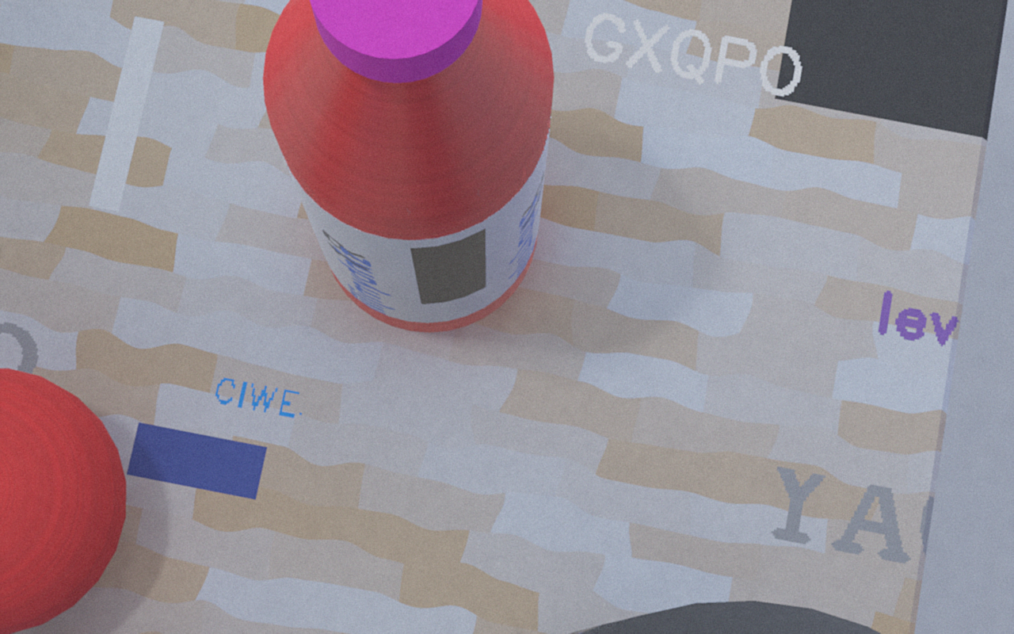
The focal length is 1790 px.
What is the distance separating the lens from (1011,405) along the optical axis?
117.2cm

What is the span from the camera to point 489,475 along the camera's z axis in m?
0.472

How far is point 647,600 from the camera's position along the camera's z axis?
1.531 ft

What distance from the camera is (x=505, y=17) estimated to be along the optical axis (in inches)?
13.39

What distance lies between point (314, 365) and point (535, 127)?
144 millimetres

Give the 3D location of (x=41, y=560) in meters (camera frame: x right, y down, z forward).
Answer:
(-0.108, 0.057, 0.416)

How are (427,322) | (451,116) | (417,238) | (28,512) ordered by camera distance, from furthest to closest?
(427,322) > (28,512) > (417,238) > (451,116)

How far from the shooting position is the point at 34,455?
416 millimetres

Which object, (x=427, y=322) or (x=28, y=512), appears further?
(x=427, y=322)

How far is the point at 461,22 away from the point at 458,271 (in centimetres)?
11.3

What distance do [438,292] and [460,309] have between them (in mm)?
27

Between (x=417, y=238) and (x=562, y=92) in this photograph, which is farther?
(x=562, y=92)

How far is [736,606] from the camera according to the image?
0.772 ft

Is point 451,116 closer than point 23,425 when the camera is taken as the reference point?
Yes

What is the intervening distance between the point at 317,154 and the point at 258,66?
6.02 inches

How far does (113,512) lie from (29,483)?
2.6cm

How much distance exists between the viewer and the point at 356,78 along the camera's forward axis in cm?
32.4

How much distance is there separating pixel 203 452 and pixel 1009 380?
81.3cm

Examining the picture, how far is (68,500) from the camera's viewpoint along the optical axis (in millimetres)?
419

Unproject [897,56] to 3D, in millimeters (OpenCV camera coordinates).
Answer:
(108, -72, 495)

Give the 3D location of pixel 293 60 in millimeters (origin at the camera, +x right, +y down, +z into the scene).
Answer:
(-41, -49, 342)

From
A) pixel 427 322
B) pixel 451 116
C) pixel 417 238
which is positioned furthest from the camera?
pixel 427 322

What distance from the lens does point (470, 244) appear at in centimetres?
38.7
